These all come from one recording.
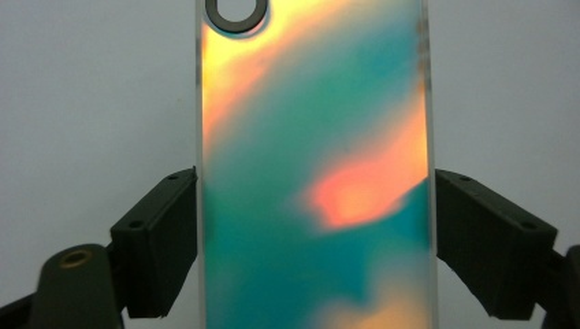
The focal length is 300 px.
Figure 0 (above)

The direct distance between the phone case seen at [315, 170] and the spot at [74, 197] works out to 6 in.
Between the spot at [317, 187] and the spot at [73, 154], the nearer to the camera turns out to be the spot at [317, 187].
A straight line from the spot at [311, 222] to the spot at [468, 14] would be 10 in long.
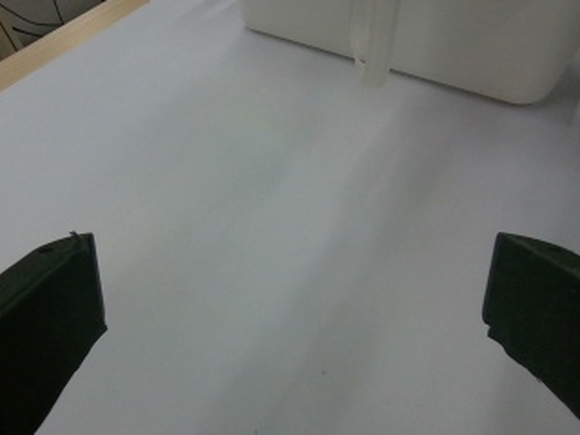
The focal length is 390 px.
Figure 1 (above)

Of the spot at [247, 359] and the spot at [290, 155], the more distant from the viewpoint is the spot at [290, 155].
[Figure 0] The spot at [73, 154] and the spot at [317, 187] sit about 7 in from each other.
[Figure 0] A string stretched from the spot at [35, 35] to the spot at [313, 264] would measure 10 in.
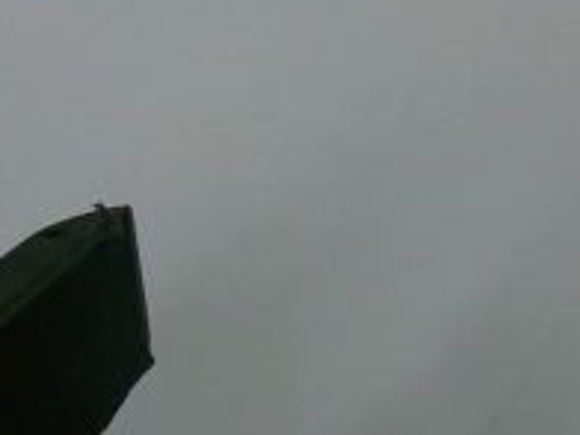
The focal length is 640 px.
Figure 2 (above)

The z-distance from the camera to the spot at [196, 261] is 9 in.
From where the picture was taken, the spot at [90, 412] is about 3 in away.
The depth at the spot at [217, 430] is 8 in.
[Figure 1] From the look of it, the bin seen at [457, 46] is 11 in from the camera.
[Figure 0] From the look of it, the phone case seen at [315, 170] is 3 in from the camera.
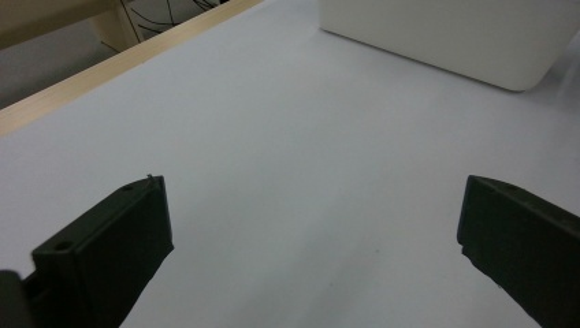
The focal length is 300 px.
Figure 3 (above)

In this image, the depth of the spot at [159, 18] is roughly 69 in.
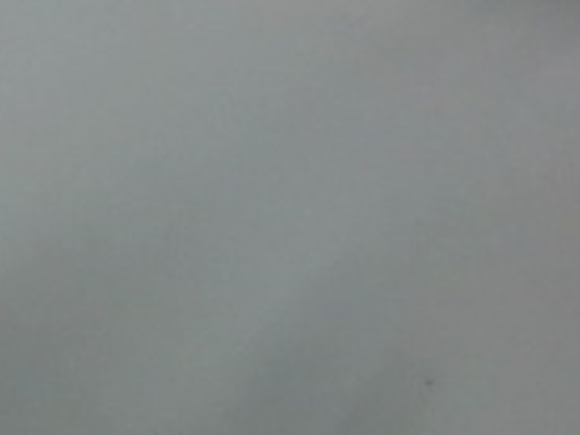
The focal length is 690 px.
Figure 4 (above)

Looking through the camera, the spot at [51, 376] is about 8 in away.
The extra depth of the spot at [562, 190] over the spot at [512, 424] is 2 in.
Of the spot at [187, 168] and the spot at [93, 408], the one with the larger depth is the spot at [187, 168].
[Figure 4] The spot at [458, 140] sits 11 in from the camera.
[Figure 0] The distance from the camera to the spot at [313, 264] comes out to 3 in.
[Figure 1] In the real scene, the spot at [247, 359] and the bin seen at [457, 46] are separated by 10 in, point to point.
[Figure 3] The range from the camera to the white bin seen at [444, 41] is 12 in.
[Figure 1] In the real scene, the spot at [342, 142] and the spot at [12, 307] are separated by 10 in, point to point.
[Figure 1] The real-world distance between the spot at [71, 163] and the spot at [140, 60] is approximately 5 in.
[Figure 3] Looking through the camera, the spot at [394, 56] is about 14 in away.
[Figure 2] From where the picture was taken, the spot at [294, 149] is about 10 in away.
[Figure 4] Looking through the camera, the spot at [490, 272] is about 9 in away.
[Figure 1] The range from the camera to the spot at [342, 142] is 11 in.
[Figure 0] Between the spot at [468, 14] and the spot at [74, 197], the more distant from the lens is the spot at [468, 14].
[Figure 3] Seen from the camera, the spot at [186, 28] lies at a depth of 19 in.
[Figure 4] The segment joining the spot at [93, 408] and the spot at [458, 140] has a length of 7 in.
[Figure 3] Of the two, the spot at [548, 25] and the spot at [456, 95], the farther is the spot at [456, 95].
